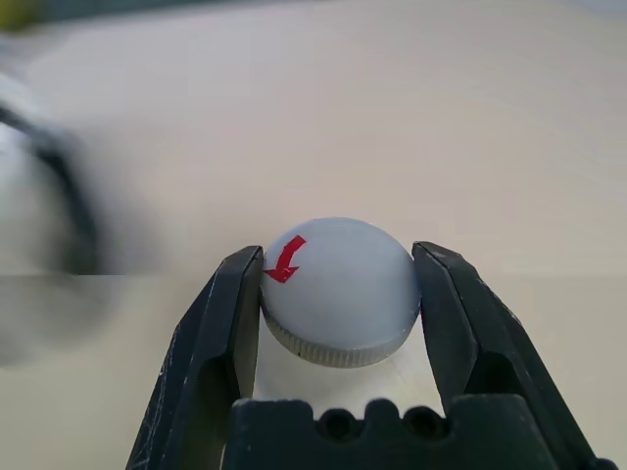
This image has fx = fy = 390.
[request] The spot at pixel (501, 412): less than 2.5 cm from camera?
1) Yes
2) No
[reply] 2)
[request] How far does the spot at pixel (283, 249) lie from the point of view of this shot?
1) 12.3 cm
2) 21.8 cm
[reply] 1)
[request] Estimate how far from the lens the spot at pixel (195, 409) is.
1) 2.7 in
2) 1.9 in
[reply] 1)
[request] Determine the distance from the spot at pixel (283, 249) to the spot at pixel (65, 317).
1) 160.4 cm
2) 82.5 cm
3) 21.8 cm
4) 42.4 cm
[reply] 3)
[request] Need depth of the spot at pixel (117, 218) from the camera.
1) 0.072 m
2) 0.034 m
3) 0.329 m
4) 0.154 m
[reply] 3)
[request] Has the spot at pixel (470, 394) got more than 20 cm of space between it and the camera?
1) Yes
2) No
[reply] 2)
